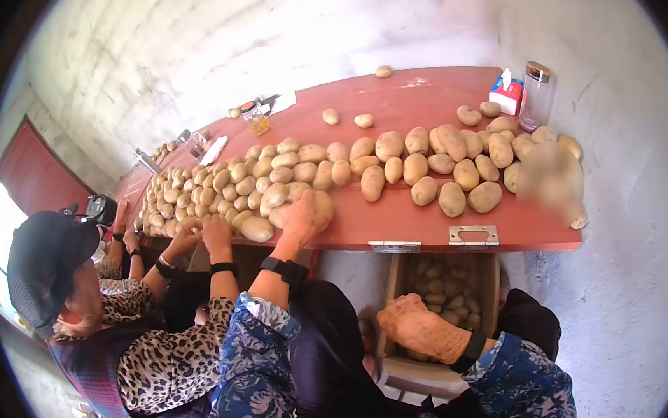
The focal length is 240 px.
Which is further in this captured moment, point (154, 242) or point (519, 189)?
point (154, 242)

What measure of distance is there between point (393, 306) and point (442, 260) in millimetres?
493

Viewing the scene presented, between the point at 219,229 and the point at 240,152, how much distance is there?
19.29 inches

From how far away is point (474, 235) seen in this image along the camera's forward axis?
0.392 meters

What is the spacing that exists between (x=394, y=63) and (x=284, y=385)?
101.8 cm

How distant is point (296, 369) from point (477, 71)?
3.580 feet

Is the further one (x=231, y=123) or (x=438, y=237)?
(x=231, y=123)

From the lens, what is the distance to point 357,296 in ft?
2.637

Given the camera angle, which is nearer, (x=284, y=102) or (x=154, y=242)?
(x=284, y=102)

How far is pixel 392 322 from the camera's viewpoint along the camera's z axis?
314mm

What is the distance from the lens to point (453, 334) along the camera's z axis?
243 millimetres

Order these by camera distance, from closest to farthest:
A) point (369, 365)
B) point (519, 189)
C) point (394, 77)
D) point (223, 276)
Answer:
1. point (519, 189)
2. point (223, 276)
3. point (369, 365)
4. point (394, 77)

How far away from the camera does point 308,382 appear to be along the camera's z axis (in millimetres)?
355

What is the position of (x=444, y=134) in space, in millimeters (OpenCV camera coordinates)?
(235, -164, 458)

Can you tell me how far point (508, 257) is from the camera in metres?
0.669

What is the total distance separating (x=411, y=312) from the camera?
0.297 m

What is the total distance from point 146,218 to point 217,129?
0.608 metres

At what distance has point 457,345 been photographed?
0.231 meters

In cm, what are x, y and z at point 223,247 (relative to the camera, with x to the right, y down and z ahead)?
(-24.6, 8.2, 48.3)

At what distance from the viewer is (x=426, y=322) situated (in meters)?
0.268

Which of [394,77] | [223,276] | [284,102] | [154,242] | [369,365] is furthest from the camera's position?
[154,242]

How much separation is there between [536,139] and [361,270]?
2.312 ft

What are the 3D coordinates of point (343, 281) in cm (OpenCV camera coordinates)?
(3.2, 26.3, 84.7)
